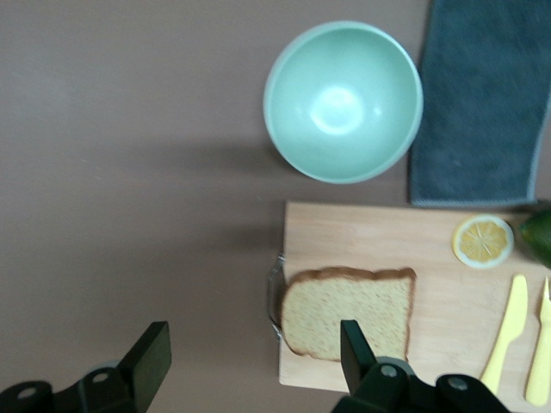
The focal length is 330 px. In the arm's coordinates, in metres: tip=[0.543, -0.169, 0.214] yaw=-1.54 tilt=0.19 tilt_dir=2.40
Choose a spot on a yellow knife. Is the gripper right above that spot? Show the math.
Yellow knife: at (508, 330)
Where the gripper would land: (290, 215)
Gap right in the image ≈ 0.242 m
Gap up in the image ≈ -0.128 m
Image right, in the arm's axes = (cos(yaw), sin(yaw)) = (cos(-1.54), sin(-1.54)) = (0.031, -1.000)
Image up, in the arm's axes = (-sin(yaw), cos(yaw)) = (1.000, 0.031)
Move = gap right × image right + gap up × image up = 0.242 × (0.031, -1.000) + (-0.128) × (1.000, 0.031) = (-0.120, -0.246) m
Target = tip + move = (0.543, -0.169) + (-0.120, -0.246) = (0.423, -0.415) m
Distance to move = √((-0.120)² + (-0.246)²) = 0.274 m
Lined up (within 0.02 m)? 0.274 ≥ 0.02, so no
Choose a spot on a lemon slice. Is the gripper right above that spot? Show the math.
Lemon slice: at (482, 242)
Where the gripper would land: (290, 215)
Gap right in the image ≈ 0.200 m
Gap up in the image ≈ -0.023 m
Image right, in the arm's axes = (cos(yaw), sin(yaw)) = (cos(-1.54), sin(-1.54)) = (0.031, -1.000)
Image up, in the arm's axes = (-sin(yaw), cos(yaw)) = (1.000, 0.031)
Move = gap right × image right + gap up × image up = 0.200 × (0.031, -1.000) + (-0.023) × (1.000, 0.031) = (-0.017, -0.201) m
Target = tip + move = (0.543, -0.169) + (-0.017, -0.201) = (0.526, -0.370) m
Distance to move = √((-0.017)² + (-0.201)²) = 0.202 m
Lined up (within 0.02 m)? 0.202 ≥ 0.02, so no
